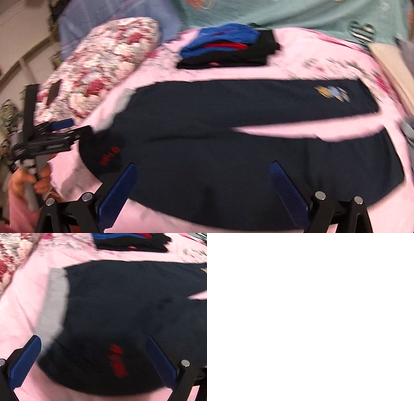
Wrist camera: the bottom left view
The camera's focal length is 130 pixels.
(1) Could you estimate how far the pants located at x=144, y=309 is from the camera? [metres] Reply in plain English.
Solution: From where the picture was taken, the pants located at x=144, y=309 are about 0.227 m away.
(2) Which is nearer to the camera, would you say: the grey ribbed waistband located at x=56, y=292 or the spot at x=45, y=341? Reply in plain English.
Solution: Of the grey ribbed waistband located at x=56, y=292 and the spot at x=45, y=341, the one in front from the camera's view is the spot at x=45, y=341.
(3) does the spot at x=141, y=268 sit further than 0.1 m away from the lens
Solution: yep
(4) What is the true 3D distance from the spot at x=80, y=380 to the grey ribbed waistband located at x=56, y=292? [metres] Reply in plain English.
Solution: The distance from the spot at x=80, y=380 to the grey ribbed waistband located at x=56, y=292 is 0.167 m.
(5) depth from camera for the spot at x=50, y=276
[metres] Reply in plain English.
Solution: In camera coordinates, the spot at x=50, y=276 has a depth of 0.264 m.
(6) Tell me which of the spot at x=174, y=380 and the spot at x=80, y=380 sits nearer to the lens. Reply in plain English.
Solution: Looking at the spot at x=174, y=380 and the spot at x=80, y=380, what sits nearer the lens is the spot at x=174, y=380.
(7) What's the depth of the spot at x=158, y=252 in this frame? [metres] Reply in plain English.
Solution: The distance between the camera and the spot at x=158, y=252 comes out to 0.399 m.
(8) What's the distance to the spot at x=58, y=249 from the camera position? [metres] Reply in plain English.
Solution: The spot at x=58, y=249 is at a depth of 0.362 m.
